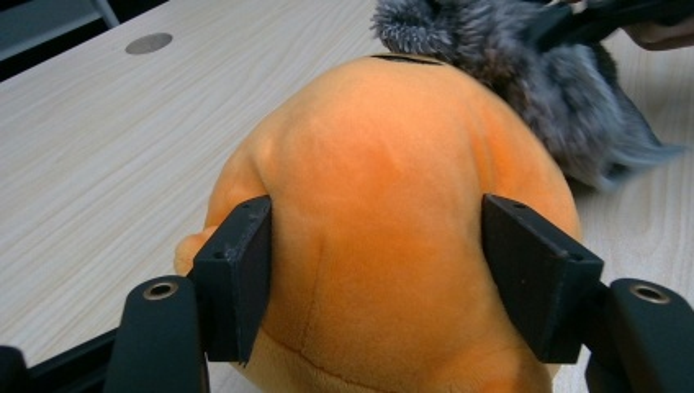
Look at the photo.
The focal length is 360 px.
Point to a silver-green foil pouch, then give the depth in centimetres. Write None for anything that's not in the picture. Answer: None
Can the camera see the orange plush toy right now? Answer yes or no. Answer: Yes
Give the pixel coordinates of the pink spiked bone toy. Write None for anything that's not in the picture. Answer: None
